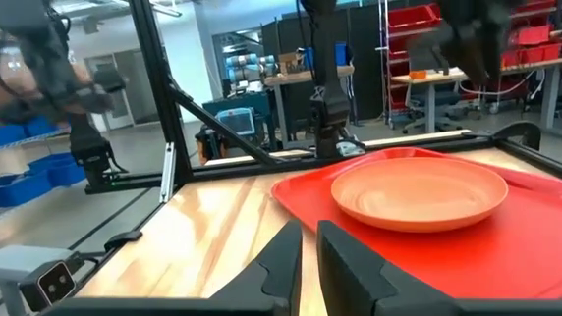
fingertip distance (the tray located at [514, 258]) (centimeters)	34.9
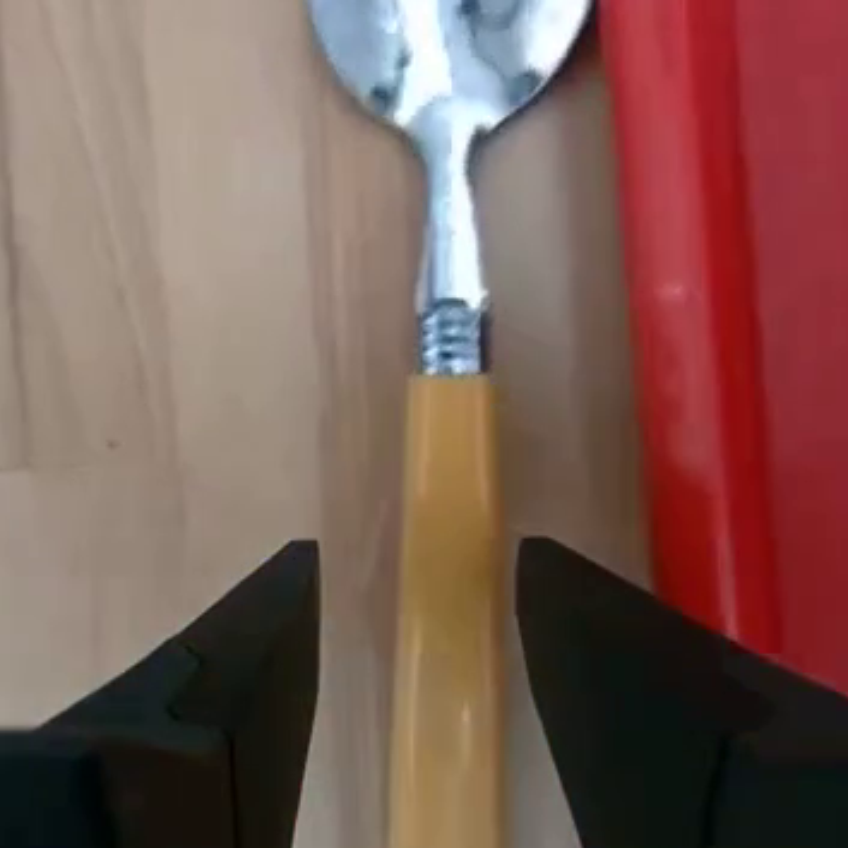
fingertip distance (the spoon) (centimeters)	7.1
